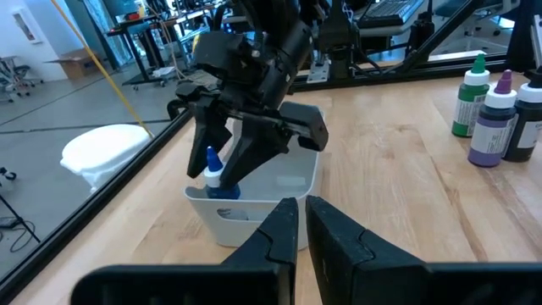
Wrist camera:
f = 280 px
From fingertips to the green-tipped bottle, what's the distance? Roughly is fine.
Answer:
Approx. 0.39 meters.
